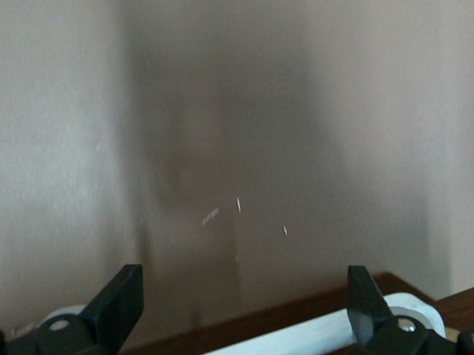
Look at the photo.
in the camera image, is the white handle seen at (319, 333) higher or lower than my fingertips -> The white handle seen at (319, 333) is lower in the camera image.
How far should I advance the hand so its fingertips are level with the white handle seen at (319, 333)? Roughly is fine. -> 0.02 m along the approach axis.
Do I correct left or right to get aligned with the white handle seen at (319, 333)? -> Looks like right.
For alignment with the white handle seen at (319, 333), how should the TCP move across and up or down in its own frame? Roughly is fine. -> Move 0.04 m right and 0.04 m down.
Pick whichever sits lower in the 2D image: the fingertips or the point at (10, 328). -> In the 2D image, the point at (10, 328) appears lower than the fingertips.
